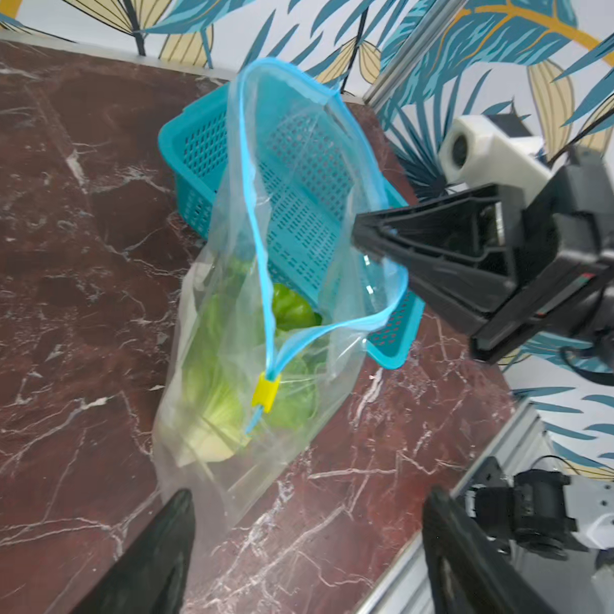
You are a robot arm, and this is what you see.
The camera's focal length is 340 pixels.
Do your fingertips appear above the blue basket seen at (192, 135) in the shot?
no
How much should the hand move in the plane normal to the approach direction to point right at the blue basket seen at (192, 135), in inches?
5.0 in to the left, then 2.9 in up
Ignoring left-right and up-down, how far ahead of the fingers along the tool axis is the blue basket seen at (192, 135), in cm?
35.4 cm
